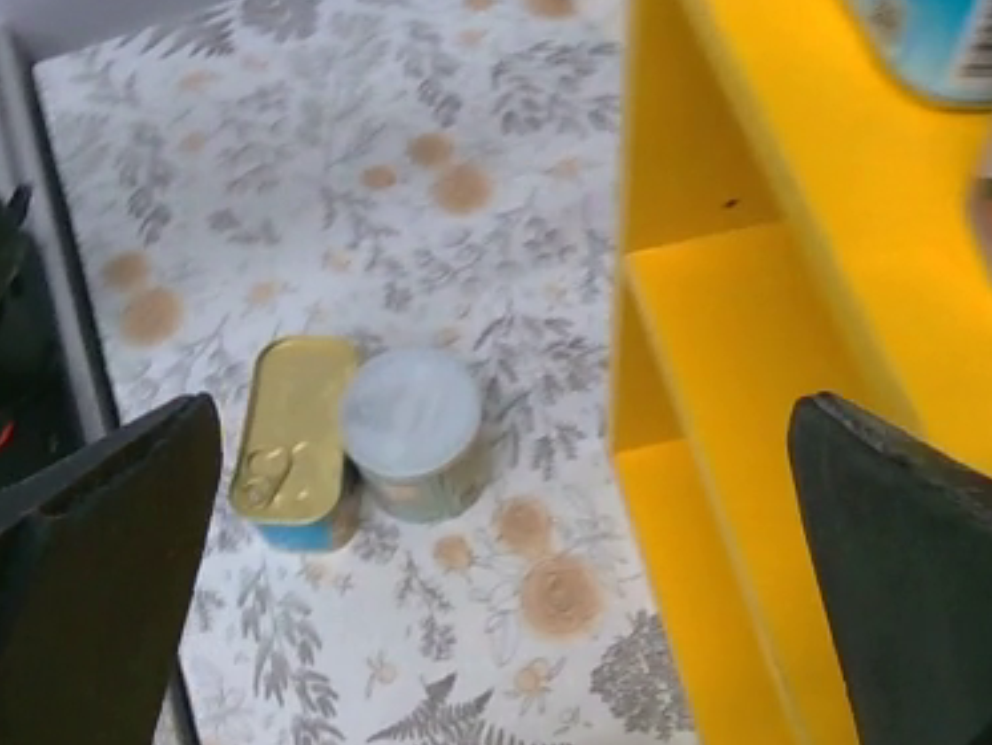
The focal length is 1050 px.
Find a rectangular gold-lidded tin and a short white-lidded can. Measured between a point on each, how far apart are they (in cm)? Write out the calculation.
Rectangular gold-lidded tin: at (293, 485), depth ≈ 49.8 cm
Short white-lidded can: at (410, 405), depth ≈ 49.5 cm
Difference in the image plane ≈ 6.9 cm
Depth difference = 49.8 - 49.5 = 0.3 cm
Total distance = √(difference in the image plane² + depth difference²) = √(6.9² + 0.3²) = 6.9 cm
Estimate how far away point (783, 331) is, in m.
0.365
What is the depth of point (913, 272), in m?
0.190
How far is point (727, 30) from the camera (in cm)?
22.8
